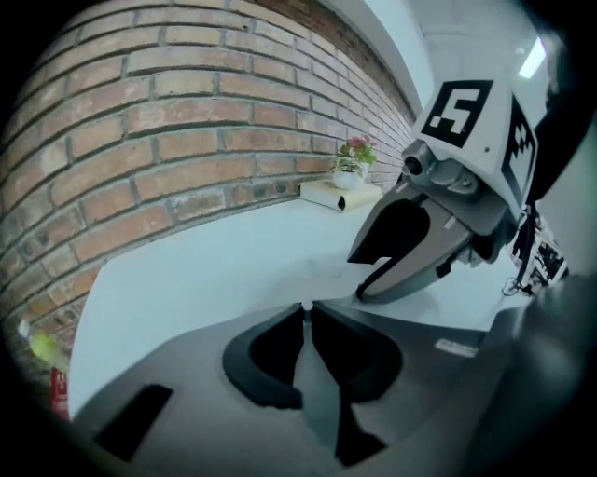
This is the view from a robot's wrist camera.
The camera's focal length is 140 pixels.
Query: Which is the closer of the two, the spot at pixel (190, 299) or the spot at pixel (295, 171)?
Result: the spot at pixel (190, 299)
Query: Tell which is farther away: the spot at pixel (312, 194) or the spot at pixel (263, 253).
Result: the spot at pixel (312, 194)
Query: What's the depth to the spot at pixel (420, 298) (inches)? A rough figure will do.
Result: 5 in
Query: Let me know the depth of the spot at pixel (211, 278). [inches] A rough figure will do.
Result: 6 in
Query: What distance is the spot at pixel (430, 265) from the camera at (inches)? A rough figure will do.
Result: 3 in
